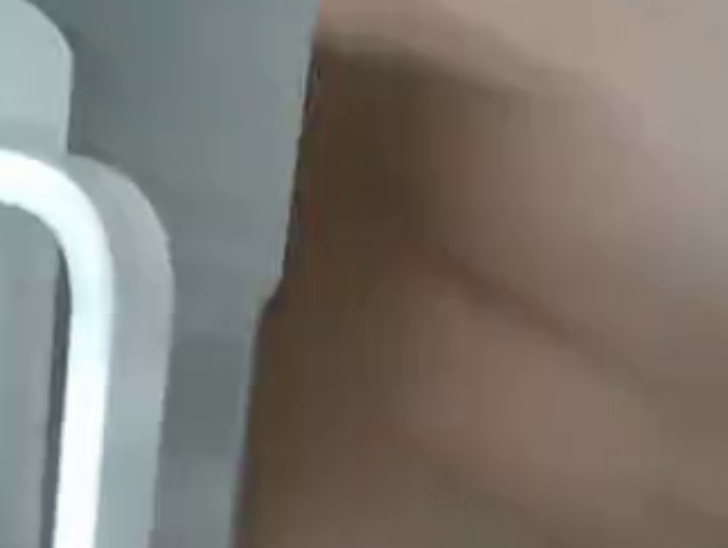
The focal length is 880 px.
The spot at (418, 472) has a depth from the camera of 377 millimetres.
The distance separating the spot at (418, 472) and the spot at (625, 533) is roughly 89 millimetres.
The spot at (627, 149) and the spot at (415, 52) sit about 95 millimetres from each other.
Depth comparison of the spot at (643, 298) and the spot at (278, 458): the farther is the spot at (278, 458).
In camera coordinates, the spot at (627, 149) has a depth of 325 millimetres.
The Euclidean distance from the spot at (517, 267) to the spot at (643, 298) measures 50 millimetres.
